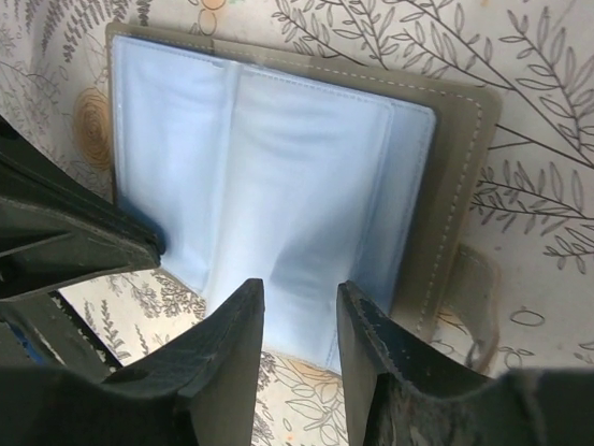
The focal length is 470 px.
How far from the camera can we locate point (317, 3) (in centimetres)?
14.5

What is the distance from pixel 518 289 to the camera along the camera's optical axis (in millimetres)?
125

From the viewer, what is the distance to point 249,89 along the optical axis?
152mm

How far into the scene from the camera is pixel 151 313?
0.229 meters

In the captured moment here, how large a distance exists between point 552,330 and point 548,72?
0.066 metres

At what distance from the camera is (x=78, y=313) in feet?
0.900

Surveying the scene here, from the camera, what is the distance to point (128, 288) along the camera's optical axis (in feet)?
0.781

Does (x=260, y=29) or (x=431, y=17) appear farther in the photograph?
(x=260, y=29)

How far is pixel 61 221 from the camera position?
0.621 ft

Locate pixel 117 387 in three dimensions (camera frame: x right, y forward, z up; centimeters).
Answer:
(-2.4, 6.2, -2.2)

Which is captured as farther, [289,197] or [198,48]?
[198,48]

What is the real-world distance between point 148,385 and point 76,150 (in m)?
0.207

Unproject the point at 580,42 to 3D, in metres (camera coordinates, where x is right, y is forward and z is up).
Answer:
(0.066, 0.107, 0.042)

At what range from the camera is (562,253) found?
0.385 ft

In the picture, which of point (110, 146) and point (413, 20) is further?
point (110, 146)

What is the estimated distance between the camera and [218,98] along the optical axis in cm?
16.1

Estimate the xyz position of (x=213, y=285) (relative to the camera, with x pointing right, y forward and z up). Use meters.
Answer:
(-0.034, 0.186, -0.025)

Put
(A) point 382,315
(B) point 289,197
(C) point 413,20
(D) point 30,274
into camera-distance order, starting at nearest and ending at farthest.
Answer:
(A) point 382,315
(C) point 413,20
(B) point 289,197
(D) point 30,274

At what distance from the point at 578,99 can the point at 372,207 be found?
0.058m

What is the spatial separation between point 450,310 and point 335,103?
0.070 meters

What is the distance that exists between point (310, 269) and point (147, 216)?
0.285 ft

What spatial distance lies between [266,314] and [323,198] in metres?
0.051

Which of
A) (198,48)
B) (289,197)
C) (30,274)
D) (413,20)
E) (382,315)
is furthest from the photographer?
(30,274)
